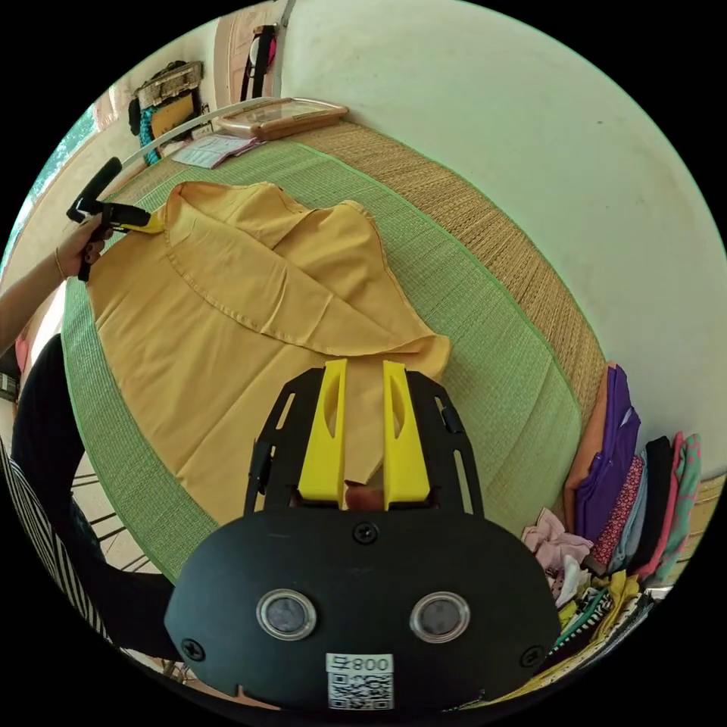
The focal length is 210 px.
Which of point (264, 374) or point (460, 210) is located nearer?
point (264, 374)

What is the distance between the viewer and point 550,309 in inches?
19.60

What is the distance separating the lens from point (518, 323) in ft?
1.477

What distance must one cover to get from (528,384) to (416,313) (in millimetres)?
321

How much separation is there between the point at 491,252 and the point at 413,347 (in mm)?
424

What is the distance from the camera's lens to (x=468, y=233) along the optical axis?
0.482m

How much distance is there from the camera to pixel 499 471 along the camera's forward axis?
365 mm

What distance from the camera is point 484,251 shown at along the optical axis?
47.9cm

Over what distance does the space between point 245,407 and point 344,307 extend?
8.73 inches

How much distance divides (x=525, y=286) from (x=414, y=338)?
1.439 feet

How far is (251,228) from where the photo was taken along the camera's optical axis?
1.059 feet

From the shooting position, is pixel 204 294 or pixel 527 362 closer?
pixel 204 294

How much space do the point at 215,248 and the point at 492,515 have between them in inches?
30.93

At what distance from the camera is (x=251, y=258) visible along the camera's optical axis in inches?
12.46

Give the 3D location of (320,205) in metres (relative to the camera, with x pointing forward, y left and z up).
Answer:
(0.413, 0.111, 0.395)

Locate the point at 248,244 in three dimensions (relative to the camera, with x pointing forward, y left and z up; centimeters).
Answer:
(31.6, 21.8, 23.1)

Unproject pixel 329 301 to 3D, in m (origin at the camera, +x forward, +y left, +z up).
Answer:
(0.336, 0.061, 0.114)

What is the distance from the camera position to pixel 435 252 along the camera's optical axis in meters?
0.440

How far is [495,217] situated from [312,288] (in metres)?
0.686

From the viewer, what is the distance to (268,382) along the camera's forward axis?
0.297 meters
